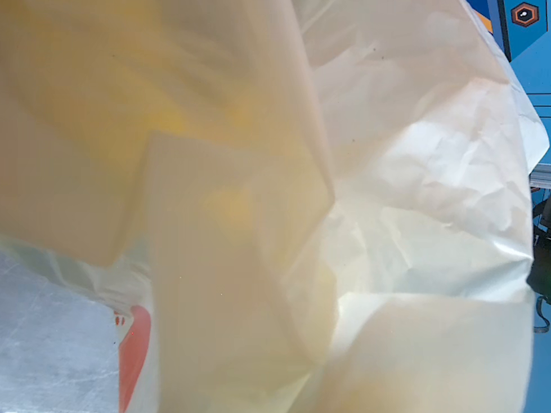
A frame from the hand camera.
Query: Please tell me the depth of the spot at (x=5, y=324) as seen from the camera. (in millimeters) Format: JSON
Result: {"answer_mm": 236}
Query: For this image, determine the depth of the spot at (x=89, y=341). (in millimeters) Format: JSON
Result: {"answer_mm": 265}
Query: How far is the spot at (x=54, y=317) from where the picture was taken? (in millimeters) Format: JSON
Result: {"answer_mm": 251}
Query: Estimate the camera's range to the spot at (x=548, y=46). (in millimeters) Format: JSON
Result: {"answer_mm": 567}
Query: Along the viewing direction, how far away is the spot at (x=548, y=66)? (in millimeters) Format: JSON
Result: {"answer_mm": 600}
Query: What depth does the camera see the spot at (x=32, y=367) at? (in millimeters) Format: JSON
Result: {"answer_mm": 247}
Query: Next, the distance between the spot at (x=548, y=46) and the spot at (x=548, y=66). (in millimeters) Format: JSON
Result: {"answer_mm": 47}
